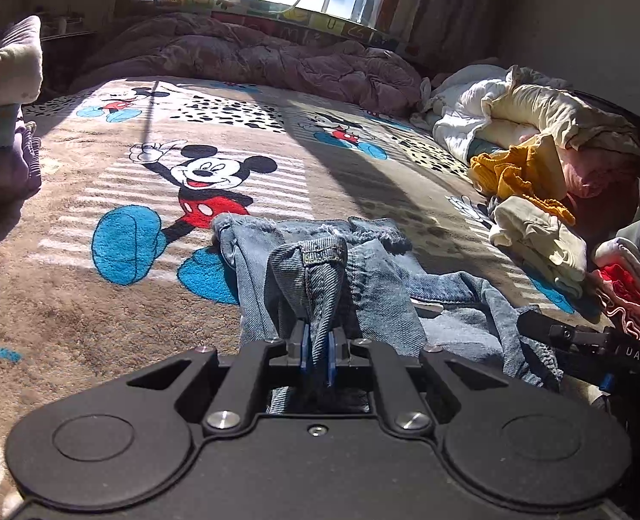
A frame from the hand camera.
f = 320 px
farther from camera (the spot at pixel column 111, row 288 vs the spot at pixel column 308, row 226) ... The spot at pixel column 308, row 226.
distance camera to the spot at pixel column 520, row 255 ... 494 millimetres.
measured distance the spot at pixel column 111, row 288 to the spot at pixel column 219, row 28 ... 1495 millimetres.
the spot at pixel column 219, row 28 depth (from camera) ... 1164 millimetres.
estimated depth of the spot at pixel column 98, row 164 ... 369 millimetres.
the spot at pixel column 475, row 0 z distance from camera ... 1241 millimetres.
